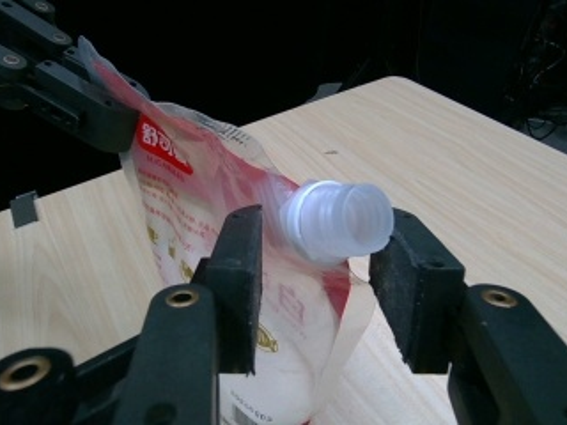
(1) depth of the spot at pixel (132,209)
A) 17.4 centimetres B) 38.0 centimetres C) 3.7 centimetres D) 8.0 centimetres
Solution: B) 38.0 centimetres
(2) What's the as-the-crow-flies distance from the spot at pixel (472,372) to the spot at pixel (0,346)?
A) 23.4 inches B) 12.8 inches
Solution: B) 12.8 inches
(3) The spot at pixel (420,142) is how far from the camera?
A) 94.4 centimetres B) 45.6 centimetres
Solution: B) 45.6 centimetres
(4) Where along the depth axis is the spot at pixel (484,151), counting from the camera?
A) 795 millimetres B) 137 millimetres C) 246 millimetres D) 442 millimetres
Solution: D) 442 millimetres
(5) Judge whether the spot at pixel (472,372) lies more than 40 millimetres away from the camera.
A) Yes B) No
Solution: A) Yes
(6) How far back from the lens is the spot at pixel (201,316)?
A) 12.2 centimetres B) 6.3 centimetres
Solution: B) 6.3 centimetres
